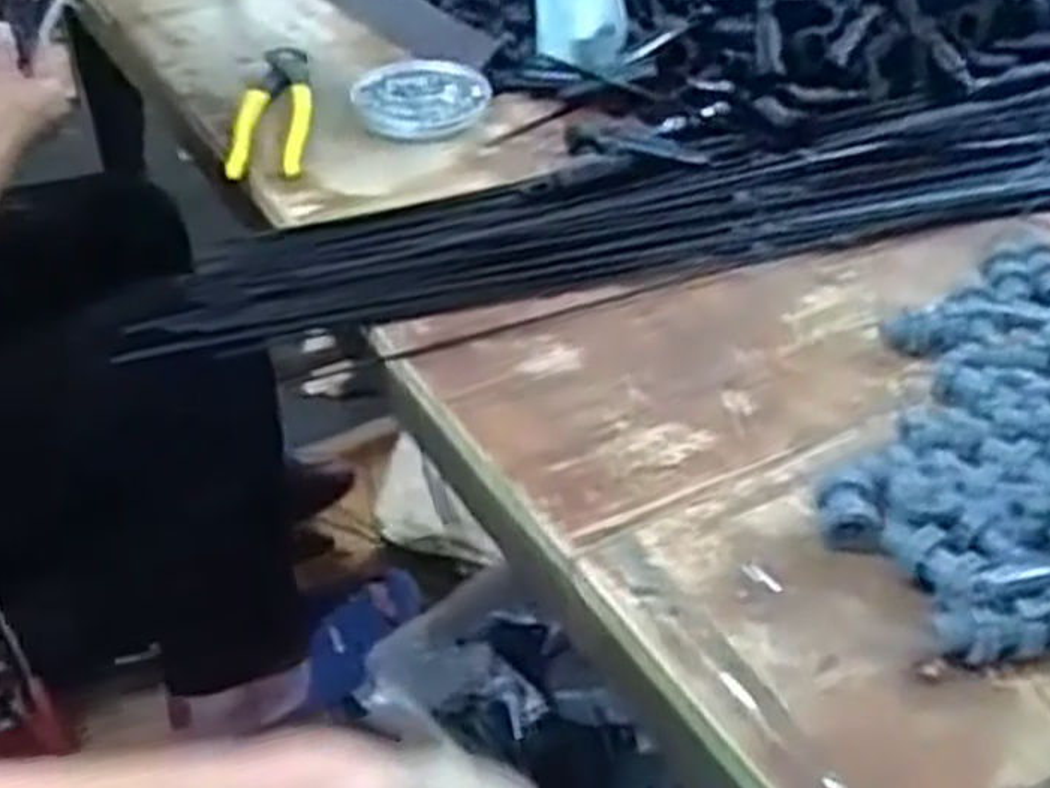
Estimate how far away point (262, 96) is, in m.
0.789
